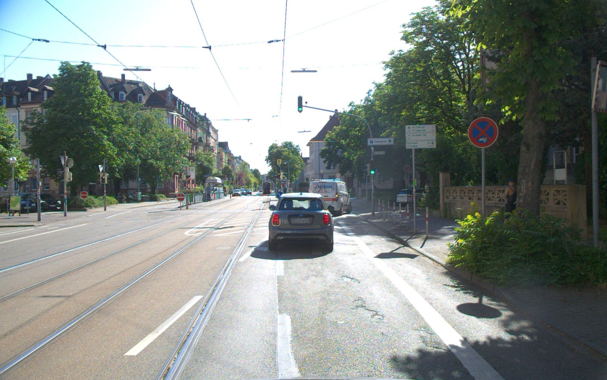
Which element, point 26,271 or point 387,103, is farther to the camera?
point 387,103

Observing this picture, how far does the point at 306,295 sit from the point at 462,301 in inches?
86.7

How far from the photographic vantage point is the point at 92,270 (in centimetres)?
963

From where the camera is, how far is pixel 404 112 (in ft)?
134

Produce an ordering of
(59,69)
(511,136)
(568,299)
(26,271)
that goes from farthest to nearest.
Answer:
(59,69) → (511,136) → (26,271) → (568,299)

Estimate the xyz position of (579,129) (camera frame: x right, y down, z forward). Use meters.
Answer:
(7.76, -1.56, 14.62)

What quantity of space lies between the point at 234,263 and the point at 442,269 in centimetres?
415

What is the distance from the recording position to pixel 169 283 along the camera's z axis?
8.22 metres

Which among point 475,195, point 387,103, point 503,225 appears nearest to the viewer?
point 503,225

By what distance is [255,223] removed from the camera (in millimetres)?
21779

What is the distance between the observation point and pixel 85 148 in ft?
166

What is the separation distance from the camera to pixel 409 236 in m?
15.9

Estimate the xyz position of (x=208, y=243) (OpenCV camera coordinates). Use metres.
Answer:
(-2.74, 1.47, 13.95)

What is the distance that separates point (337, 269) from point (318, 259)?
4.55 feet

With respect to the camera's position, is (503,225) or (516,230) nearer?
(516,230)

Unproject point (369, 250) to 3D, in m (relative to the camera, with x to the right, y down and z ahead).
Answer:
(1.56, 1.56, 13.10)

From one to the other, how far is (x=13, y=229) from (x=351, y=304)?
71.4 feet

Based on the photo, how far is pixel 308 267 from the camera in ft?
32.4

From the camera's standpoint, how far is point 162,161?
219 feet

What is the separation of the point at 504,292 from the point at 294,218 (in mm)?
5854

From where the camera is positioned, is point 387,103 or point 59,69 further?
point 59,69

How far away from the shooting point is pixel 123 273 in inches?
362

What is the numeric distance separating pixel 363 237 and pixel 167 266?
7952 mm
